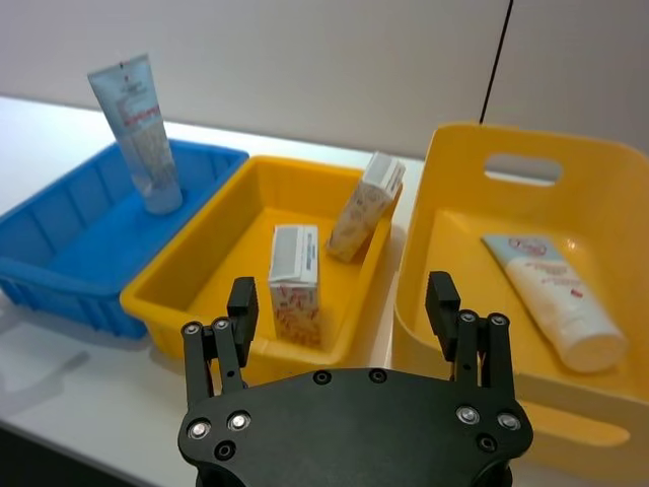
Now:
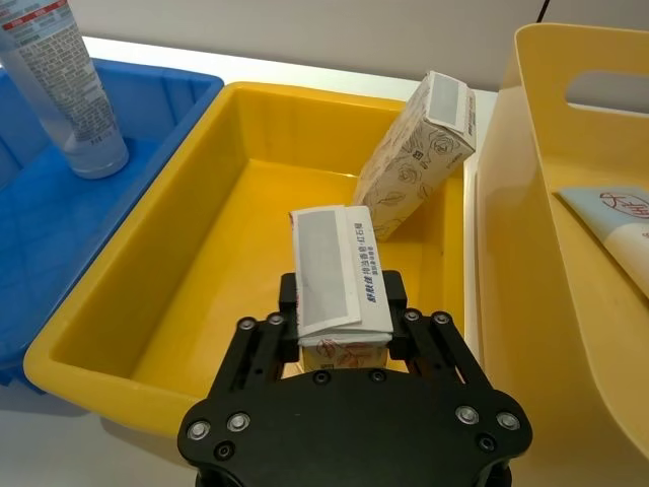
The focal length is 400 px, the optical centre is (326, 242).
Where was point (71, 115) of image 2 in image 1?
[152, 172]
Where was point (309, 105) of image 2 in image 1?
[301, 171]
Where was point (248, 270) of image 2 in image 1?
[253, 275]
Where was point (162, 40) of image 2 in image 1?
[213, 124]
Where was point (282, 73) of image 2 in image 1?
[294, 149]
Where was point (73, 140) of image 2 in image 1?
[150, 188]
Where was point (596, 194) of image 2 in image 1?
[506, 238]
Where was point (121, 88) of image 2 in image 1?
[182, 157]
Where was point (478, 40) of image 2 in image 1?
[432, 129]
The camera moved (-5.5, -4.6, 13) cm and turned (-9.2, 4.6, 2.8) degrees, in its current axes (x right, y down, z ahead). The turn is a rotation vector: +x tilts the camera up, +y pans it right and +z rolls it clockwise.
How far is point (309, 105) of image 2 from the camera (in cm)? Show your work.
In image 1: (301, 171)
Lens distortion: small
Without the rotation = (301, 171) rotated by (9.2, -4.6, -2.8) degrees = (261, 103)
Shift in x = 261 − 309 = -48 px
Pixels from centre = 261 − 326 = -65 px
Depth = (focal length × move right − pixels from centre × move ahead) ÷ shift = (400 × (-5.5) − (-65) × 13) ÷ (-48) = (-2200 − (-845)) ÷ (-48) = -1355 ÷ (-48) = 28.2 cm
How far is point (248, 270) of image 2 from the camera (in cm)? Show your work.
In image 1: (253, 275)
Lens distortion: small
Without the rotation = (253, 275) rotated by (9.2, -4.6, -2.8) degrees = (219, 215)
Shift in y = 215 − 270 = -55 px
Pixels from centre = 215 − 242 = -27 px
Depth = (focal length × move down − pixels from centre × move ahead) ÷ shift = (400 × (-4.6) − (-27) × 13) ÷ (-55) = (-1840 − (-351)) ÷ (-55) = -1489 ÷ (-55) = 27.1 cm
